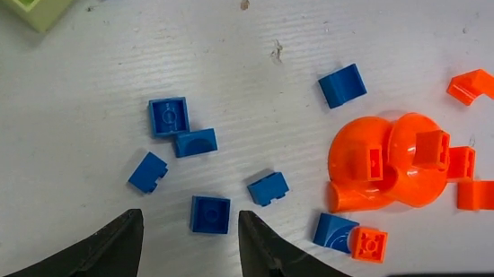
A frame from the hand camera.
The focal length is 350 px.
* **the small blue brick at 343,85 width, estimated (cm):** 2
* **depth reading for the small orange brick at 366,241 (cm):** 18
* **lens-to-small blue brick at 343,85 distance (cm):** 17
